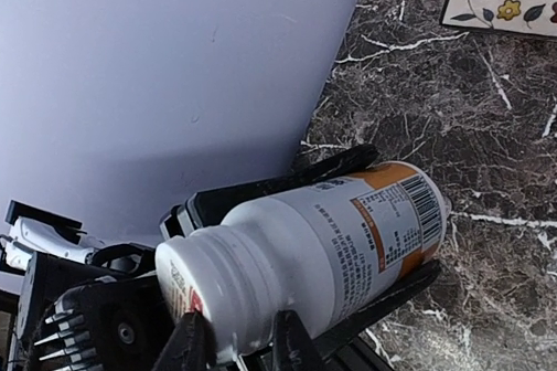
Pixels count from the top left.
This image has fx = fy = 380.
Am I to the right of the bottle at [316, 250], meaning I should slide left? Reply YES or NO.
NO.
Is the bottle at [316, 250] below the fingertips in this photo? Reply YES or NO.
NO.
